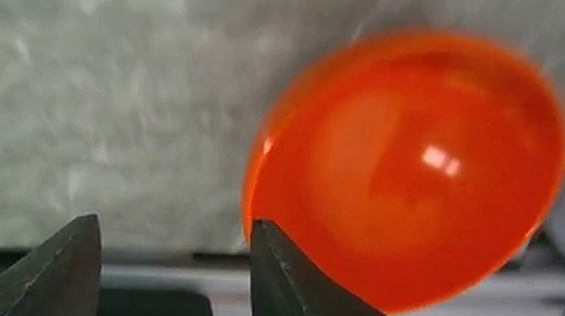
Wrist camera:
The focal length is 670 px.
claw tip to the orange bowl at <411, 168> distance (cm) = 14
